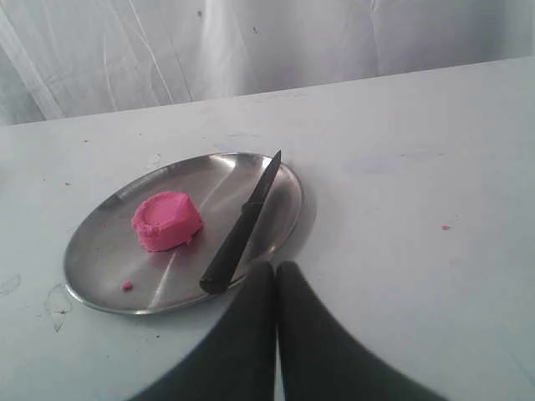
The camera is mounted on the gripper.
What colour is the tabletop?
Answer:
The tabletop is white or very pale grey.
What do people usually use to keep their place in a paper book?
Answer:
A bookmark
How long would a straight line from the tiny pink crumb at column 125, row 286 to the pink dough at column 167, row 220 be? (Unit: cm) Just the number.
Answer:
7.4
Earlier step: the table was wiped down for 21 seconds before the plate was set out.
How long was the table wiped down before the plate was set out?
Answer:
It was wiped down for 21 seconds.
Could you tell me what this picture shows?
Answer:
A round metal plate holding a soft-looking pink lump and a black knife sits on a pale table, with a dark gripper tip reaching in from the bottom edge.
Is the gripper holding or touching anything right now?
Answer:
Nothing that can be seen
